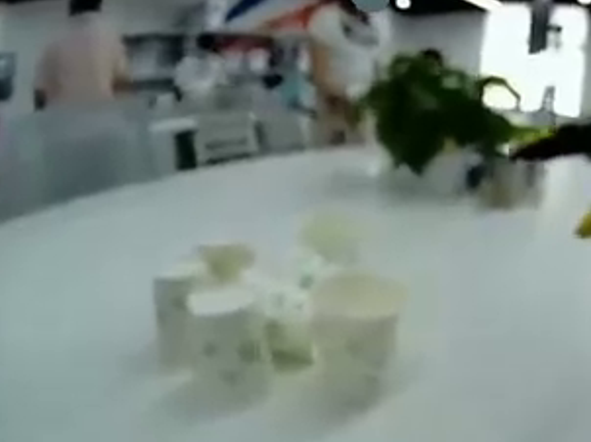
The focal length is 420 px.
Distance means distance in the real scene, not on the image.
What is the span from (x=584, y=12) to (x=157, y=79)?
5.25 m

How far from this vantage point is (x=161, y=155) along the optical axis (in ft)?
9.26

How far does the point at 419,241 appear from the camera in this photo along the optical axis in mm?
615

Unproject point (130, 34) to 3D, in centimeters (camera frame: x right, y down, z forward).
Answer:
(-209.8, -227.3, 442.7)

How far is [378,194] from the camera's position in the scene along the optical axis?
88.2 centimetres

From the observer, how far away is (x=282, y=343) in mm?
336

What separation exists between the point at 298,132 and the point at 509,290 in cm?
266.3

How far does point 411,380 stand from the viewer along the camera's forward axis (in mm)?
317

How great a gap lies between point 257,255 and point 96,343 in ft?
0.86

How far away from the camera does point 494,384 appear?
298mm

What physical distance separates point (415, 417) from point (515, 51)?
561.5cm

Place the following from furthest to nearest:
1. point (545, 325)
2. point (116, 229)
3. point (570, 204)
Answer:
point (570, 204)
point (116, 229)
point (545, 325)

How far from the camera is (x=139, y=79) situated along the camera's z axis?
462.9cm

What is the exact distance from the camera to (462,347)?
0.35 metres

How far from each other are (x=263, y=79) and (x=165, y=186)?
15.160ft

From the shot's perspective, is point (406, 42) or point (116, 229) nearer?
point (116, 229)

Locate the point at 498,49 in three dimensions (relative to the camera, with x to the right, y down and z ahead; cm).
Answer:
(252.4, -239.4, 477.4)

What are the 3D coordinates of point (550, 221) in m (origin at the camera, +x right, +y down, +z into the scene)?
(0.495, -0.011, 0.710)

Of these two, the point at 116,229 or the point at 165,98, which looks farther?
the point at 165,98

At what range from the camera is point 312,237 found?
437mm

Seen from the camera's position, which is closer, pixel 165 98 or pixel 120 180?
pixel 120 180

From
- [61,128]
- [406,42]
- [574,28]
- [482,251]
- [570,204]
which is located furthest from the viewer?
[406,42]

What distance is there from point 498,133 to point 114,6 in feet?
16.53
